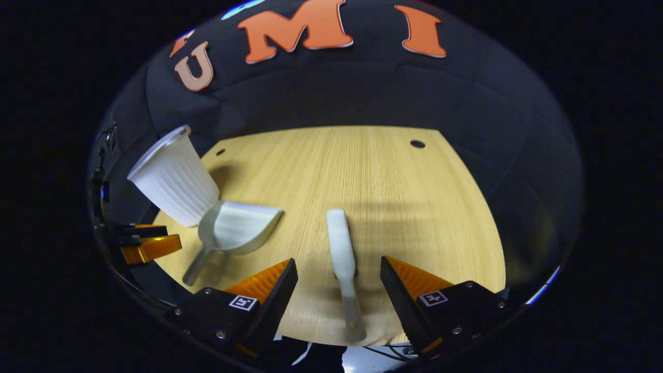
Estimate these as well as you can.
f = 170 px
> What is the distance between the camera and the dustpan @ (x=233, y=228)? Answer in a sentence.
Looking through the camera, the dustpan @ (x=233, y=228) is about 11.2 inches away.
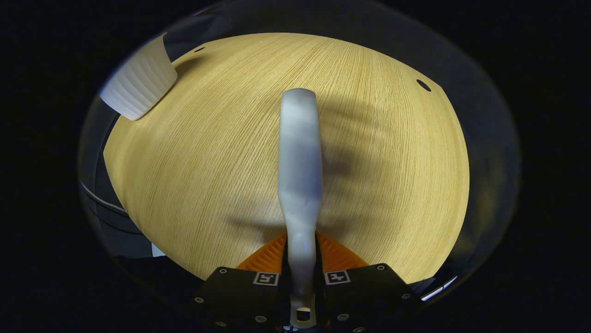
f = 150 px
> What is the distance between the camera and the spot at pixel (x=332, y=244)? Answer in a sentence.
Looking through the camera, the spot at pixel (x=332, y=244) is about 4.2 inches away.
